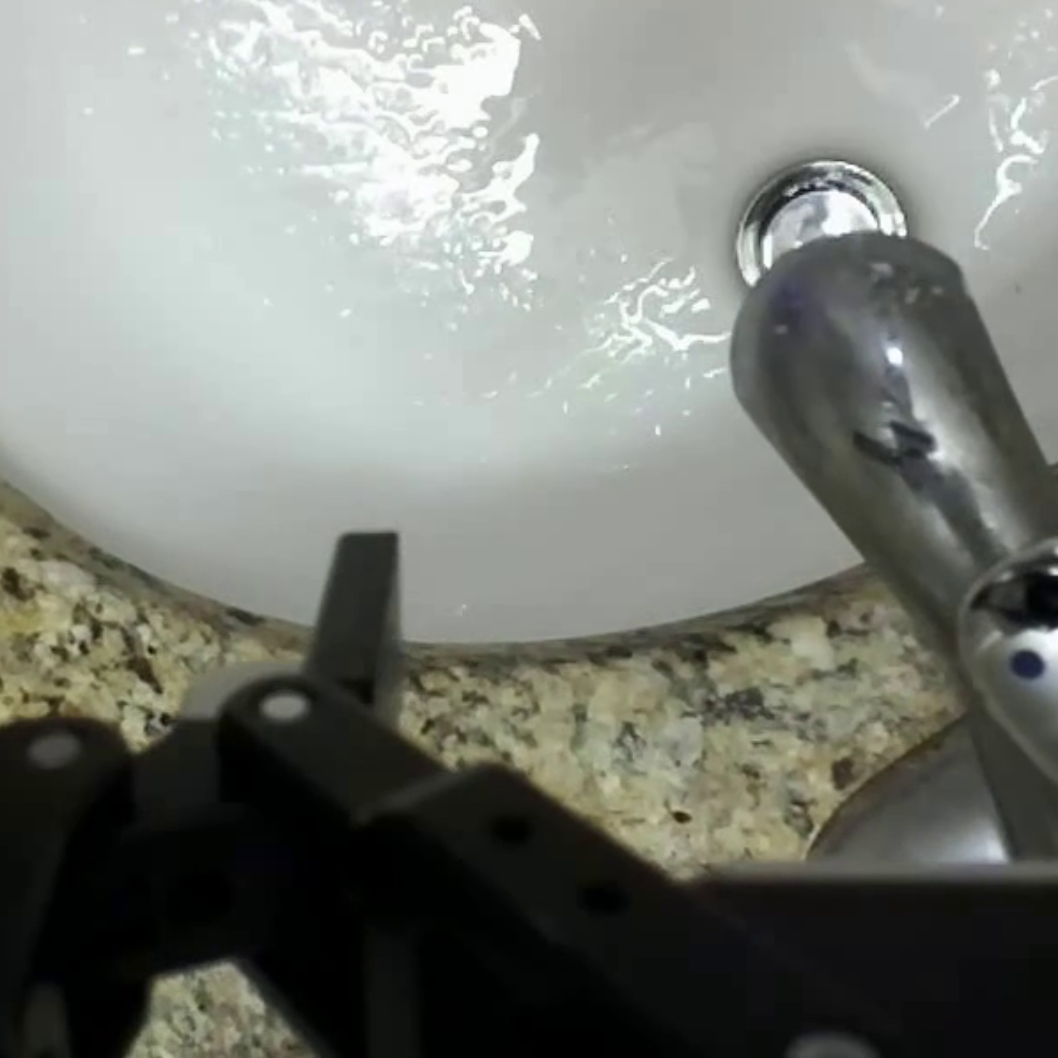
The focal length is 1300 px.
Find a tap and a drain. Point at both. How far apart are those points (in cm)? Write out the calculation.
Tap: at (878, 396), depth ≈ 20.4 cm
Drain: at (823, 201), depth ≈ 27.3 cm
Offset in the image plane ≈ 4.3 cm
Depth offset = 27.3 − 20.4 = 6.9 cm
Total distance = √(offset in the image plane² + depth offset²) = √(4.3² + 6.9²) = 8.1 cm
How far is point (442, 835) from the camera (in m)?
0.091
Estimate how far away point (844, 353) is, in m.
0.206
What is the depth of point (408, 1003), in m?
0.098
